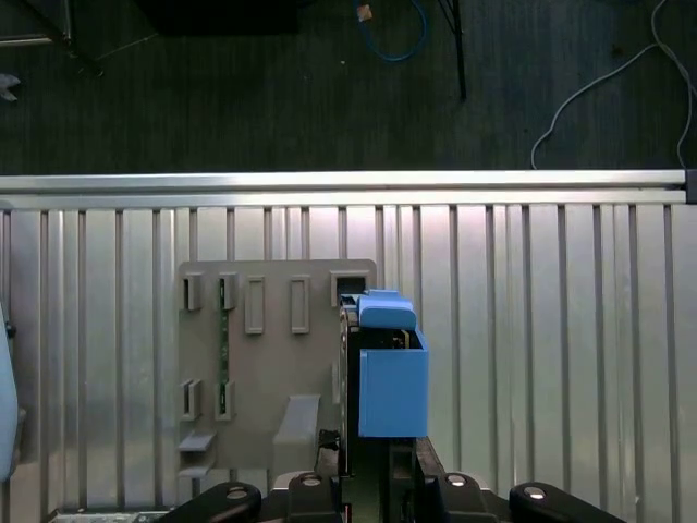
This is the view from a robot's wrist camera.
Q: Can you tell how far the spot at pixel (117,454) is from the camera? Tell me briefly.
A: About 17.7in.
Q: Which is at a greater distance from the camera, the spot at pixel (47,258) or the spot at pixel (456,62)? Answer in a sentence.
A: My answer is the spot at pixel (456,62).
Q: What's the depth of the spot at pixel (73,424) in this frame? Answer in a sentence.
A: It's 17.7in away.
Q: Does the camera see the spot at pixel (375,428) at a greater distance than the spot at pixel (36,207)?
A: No.
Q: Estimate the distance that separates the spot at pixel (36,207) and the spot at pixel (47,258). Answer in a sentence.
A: I'd say 2.2in.
